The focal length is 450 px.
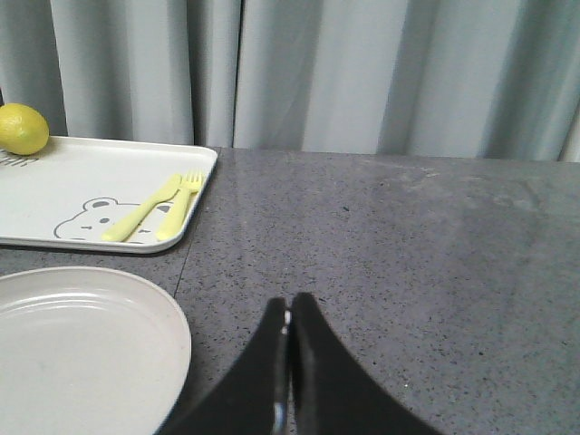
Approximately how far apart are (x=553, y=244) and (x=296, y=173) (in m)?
0.318

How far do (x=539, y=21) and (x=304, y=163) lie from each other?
1.296ft

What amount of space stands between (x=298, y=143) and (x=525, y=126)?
0.364m

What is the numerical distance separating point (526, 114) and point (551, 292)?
0.398 metres

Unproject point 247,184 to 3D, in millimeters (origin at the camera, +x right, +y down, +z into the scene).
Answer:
(-51, -29, 576)

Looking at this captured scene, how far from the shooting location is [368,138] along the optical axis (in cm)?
70.8

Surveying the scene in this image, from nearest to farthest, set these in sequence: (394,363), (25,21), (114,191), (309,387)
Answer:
(309,387), (394,363), (114,191), (25,21)

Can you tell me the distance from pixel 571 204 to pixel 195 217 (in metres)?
0.481

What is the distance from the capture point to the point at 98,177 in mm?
558

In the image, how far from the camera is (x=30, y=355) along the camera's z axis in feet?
1.014

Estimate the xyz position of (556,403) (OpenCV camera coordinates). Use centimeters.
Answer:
(18.1, 13.2, 30.1)

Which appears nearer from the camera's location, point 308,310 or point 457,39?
point 308,310

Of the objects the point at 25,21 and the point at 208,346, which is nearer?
the point at 208,346

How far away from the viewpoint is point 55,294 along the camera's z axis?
0.349m

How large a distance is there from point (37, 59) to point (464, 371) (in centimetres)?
69.2

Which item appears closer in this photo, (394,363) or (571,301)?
(394,363)

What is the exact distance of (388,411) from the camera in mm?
65

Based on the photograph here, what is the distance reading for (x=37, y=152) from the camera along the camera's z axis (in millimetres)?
612

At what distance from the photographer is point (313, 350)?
85 millimetres

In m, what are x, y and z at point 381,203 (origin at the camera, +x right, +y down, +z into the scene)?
(0.118, -0.004, 0.555)

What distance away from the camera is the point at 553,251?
1.569 ft

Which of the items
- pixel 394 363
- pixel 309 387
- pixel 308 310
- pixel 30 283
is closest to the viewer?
pixel 309 387

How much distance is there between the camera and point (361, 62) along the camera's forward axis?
2.144ft
